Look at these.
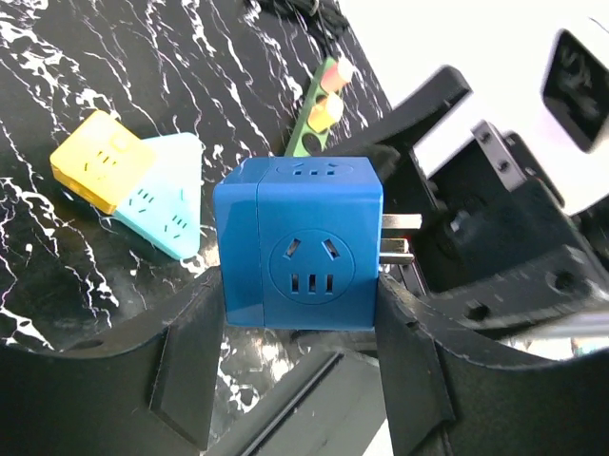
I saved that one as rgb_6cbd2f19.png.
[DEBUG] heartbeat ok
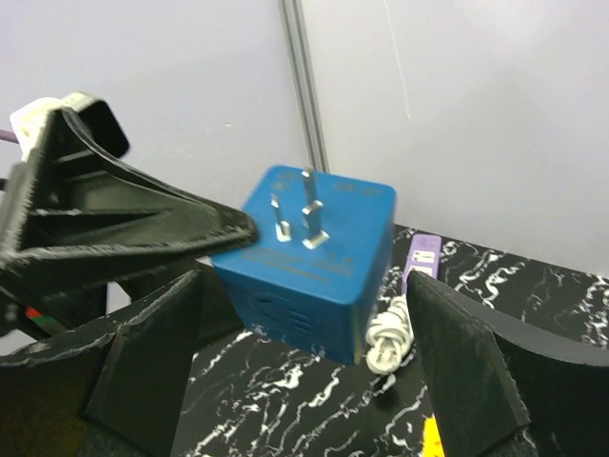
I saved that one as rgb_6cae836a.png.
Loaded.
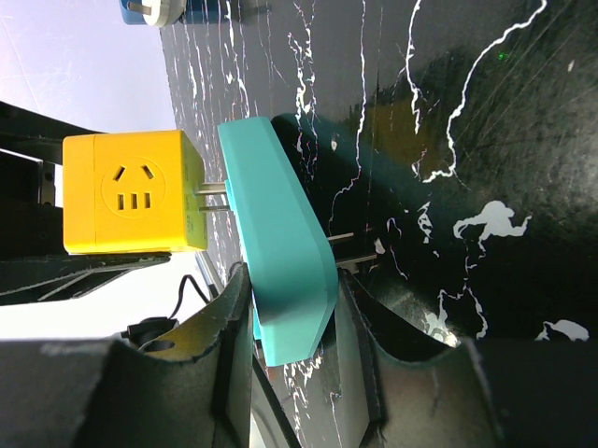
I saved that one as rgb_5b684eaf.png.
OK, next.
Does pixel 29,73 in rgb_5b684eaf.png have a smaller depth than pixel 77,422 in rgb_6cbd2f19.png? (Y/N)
N
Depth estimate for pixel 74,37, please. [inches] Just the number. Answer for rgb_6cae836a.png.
19.5
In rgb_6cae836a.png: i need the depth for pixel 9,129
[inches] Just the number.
18.3
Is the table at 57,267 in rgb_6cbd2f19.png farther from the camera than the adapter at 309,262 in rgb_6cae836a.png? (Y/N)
Y
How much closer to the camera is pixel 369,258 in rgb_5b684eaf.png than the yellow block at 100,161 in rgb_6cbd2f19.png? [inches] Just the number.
5.8
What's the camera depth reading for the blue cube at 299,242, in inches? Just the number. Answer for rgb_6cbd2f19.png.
5.1
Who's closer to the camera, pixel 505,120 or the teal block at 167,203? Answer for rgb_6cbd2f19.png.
teal block at 167,203
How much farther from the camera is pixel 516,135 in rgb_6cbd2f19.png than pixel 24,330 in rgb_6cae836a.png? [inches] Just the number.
1.7
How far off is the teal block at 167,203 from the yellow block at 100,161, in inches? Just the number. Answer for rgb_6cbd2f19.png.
3.6
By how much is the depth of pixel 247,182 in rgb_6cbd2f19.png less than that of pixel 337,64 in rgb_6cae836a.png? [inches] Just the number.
22.4
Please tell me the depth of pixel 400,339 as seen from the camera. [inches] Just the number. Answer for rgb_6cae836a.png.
19.3
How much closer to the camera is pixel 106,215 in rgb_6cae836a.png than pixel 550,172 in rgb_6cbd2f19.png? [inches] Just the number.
21.9
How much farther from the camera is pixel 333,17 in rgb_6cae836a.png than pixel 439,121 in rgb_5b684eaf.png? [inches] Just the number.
21.7
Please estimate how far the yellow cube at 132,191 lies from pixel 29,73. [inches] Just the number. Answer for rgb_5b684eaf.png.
23.4
